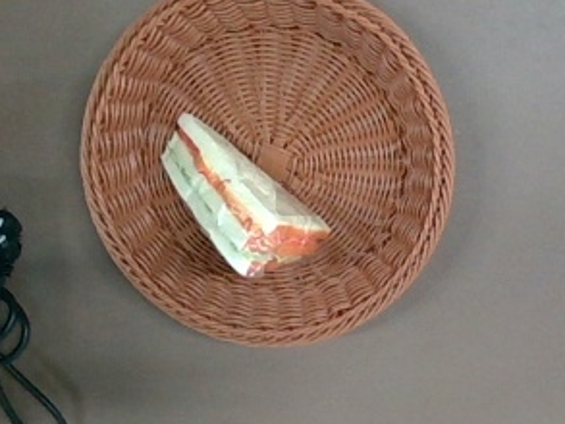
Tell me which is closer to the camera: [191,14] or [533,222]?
[191,14]

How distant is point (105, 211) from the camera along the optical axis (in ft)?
2.031

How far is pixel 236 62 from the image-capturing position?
632 mm

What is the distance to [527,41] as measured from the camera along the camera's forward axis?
616mm

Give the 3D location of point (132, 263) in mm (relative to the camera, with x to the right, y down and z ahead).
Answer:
(-120, 43, 624)

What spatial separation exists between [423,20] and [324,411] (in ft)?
1.174

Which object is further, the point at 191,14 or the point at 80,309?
the point at 80,309

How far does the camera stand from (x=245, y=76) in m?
0.633

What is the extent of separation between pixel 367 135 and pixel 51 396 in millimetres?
379

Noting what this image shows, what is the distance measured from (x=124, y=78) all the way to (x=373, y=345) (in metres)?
0.308

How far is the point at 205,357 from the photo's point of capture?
0.690 meters

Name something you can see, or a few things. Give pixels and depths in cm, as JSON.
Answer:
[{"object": "round reddish-brown wicker basket", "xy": [353, 56], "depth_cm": 61.7}, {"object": "sandwich", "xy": [240, 197], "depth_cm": 55.2}]

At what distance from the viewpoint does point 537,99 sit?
62.2 centimetres

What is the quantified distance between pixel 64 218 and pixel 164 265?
0.345 feet

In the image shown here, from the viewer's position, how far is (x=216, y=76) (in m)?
0.635

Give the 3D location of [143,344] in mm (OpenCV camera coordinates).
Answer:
(-125, 122, 693)

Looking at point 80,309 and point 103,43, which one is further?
point 80,309

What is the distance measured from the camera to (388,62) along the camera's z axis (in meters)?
0.594
